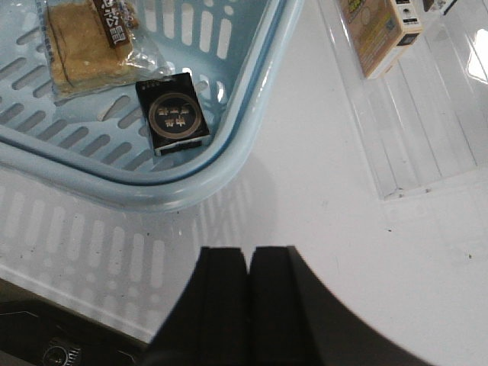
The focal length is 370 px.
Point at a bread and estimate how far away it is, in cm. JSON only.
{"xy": [88, 42], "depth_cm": 35.0}
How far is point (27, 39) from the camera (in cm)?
39.6
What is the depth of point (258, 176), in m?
0.390
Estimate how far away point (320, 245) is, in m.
0.377
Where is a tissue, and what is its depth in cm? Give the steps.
Position in the image: (173, 113)
Edges: (164, 78), (183, 148)
Span in pixels = sqrt((183 - 164)**2 + (148 - 78)**2) = 73 px
Physical span ~ 7.5 cm
Depth = focal length * physical span / span in pixels = 370 * 7.5 / 73 = 38.0 cm
